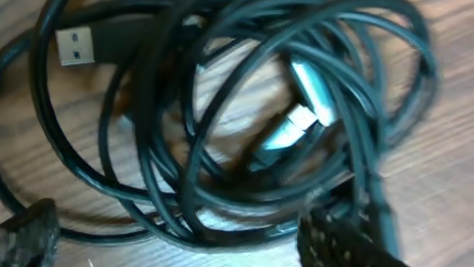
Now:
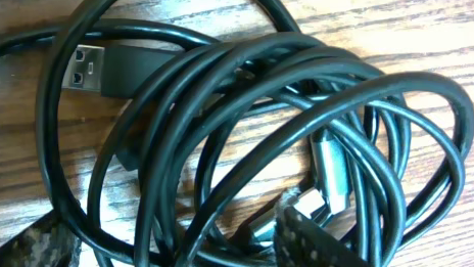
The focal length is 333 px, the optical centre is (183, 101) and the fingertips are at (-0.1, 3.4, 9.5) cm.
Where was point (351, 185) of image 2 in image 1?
[335, 99]
